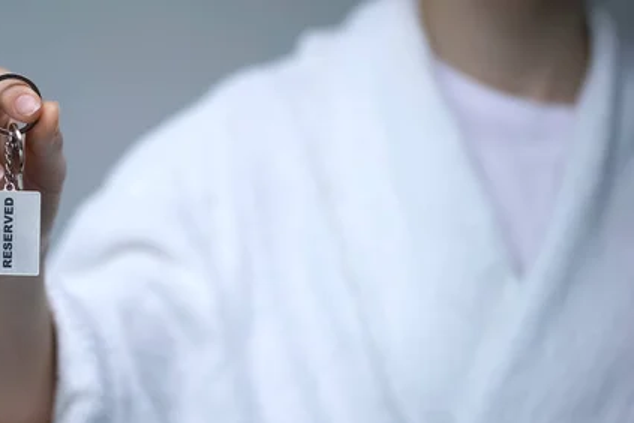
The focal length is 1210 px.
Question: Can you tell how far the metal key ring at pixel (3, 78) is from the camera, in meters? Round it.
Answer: 0.59 m

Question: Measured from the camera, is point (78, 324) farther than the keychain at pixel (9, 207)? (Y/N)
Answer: Y

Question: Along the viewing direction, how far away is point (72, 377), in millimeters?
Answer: 677 mm

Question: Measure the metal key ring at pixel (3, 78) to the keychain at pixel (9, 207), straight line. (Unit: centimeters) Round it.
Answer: 7 cm

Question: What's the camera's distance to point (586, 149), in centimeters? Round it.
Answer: 79 cm

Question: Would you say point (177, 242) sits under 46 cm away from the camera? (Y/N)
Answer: N

